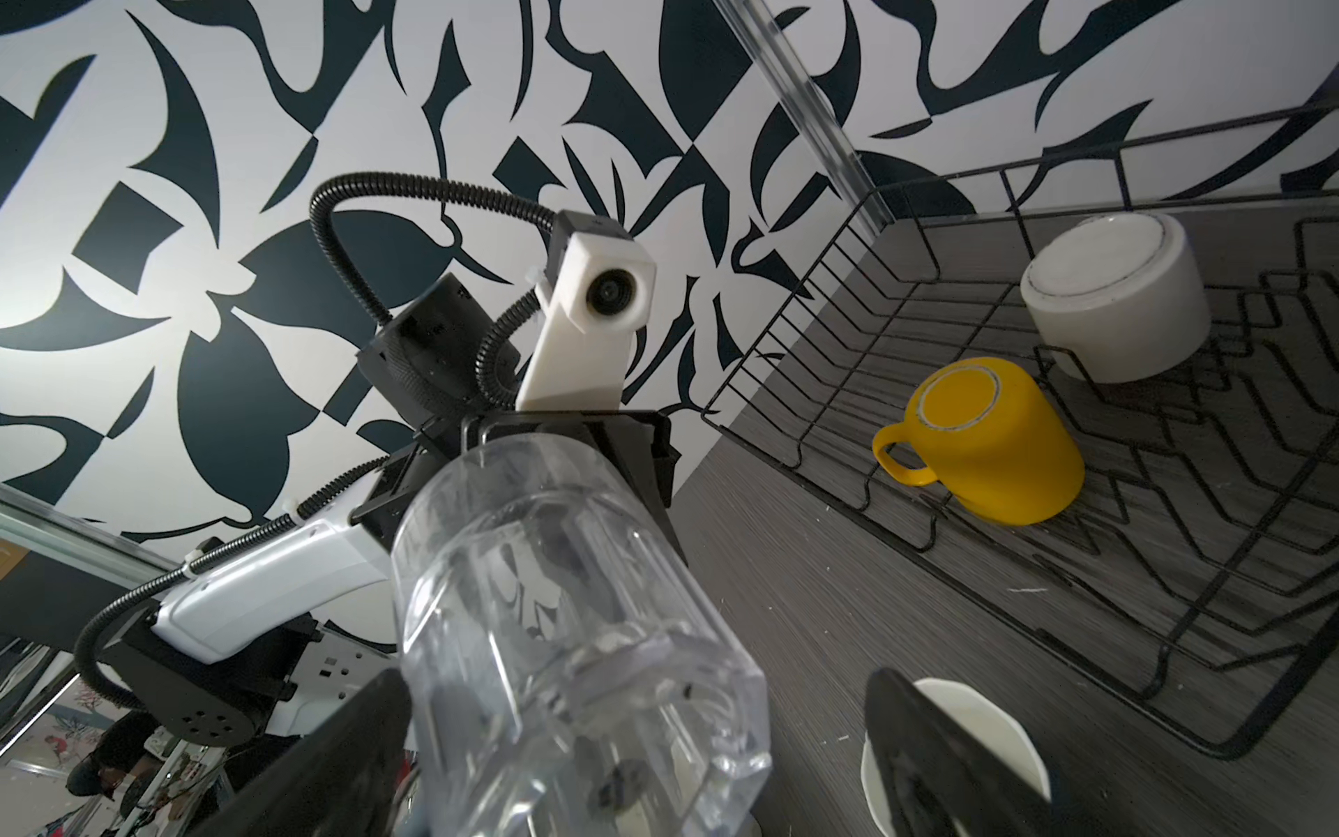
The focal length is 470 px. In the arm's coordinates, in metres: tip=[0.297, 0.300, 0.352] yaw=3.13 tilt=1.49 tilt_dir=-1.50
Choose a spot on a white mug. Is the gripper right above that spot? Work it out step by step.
White mug: at (1116, 297)
Where the gripper would land: below the image
Offset right in the image ≈ 0.206 m
Offset up in the image ≈ 0.238 m
Image right, in the arm's axes = (cos(yaw), sin(yaw)) = (cos(3.13), sin(3.13)) = (-1.000, 0.012)
Image up, in the arm's axes = (-sin(yaw), cos(yaw)) = (-0.012, -1.000)
Move = offset right * image right + offset up * image up = 0.206 * (-1.000, 0.012) + 0.238 * (-0.012, -1.000) = (-0.209, -0.236) m
Goal = tip + move = (0.297, 0.300) + (-0.209, -0.236) = (0.088, 0.064) m
Distance to move = sqrt((-0.209)^2 + (-0.236)^2) = 0.315 m
Lined up (within 0.02 m)? 0.315 >= 0.02, so no
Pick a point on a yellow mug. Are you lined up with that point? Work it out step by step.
Yellow mug: at (992, 441)
Where the gripper would land: below the image
Offset right in the image ≈ 0.101 m
Offset up in the image ≈ 0.188 m
Image right, in the arm's axes = (cos(yaw), sin(yaw)) = (cos(3.13), sin(3.13)) = (-1.000, 0.012)
Image up, in the arm's axes = (-sin(yaw), cos(yaw)) = (-0.012, -1.000)
Move = offset right * image right + offset up * image up = 0.101 * (-1.000, 0.012) + 0.188 * (-0.012, -1.000) = (-0.103, -0.187) m
Goal = tip + move = (0.297, 0.300) + (-0.103, -0.187) = (0.194, 0.113) m
Distance to move = sqrt((-0.103)^2 + (-0.187)^2) = 0.213 m
Lined up (within 0.02 m)? 0.213 >= 0.02, so no
